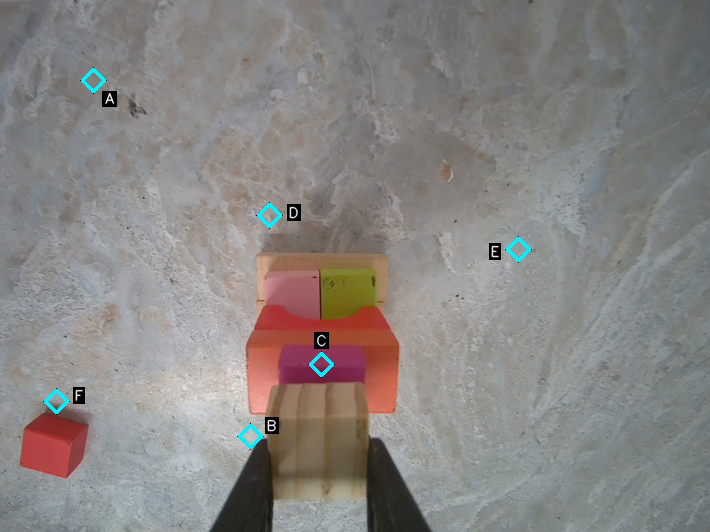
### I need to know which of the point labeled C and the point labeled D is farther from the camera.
The point labeled D

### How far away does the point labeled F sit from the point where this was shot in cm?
About 17.4 cm

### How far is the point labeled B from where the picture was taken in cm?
About 19.6 cm

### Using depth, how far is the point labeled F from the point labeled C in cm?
About 21.0 cm

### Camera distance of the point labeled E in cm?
About 19.7 cm

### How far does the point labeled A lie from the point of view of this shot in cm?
About 15.0 cm

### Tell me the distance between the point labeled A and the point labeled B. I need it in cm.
About 22.0 cm

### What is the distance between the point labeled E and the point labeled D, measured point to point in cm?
About 15.3 cm

